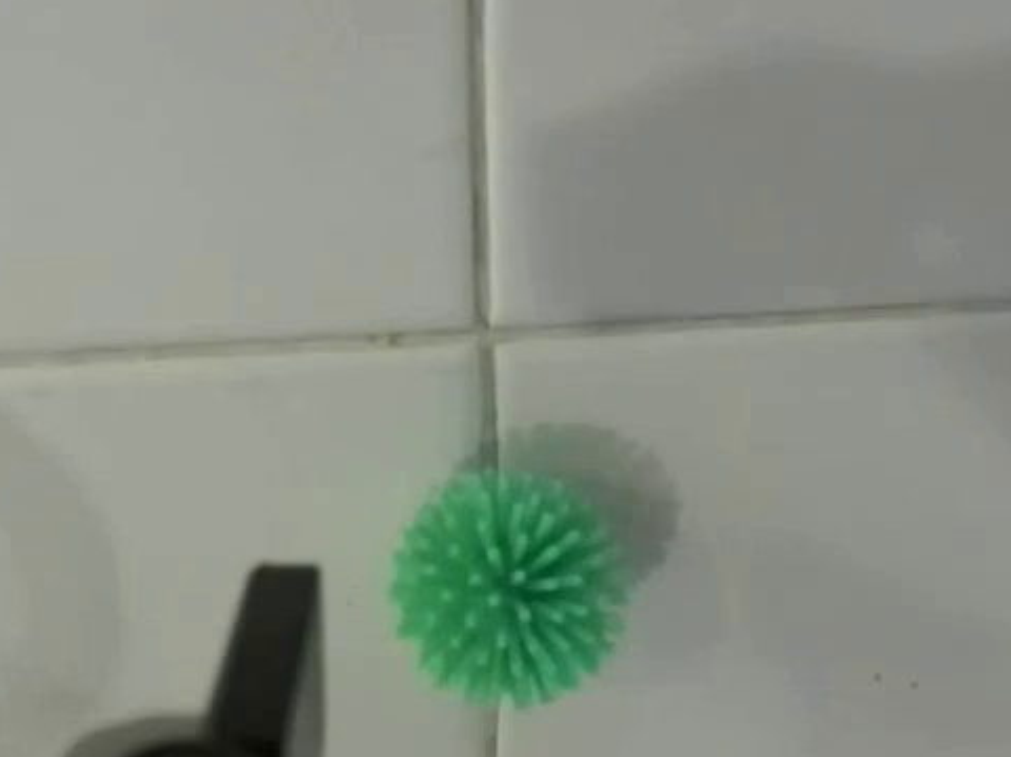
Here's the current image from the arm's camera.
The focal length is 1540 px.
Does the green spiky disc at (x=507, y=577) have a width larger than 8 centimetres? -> No.
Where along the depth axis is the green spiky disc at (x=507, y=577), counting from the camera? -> 24.7 centimetres.
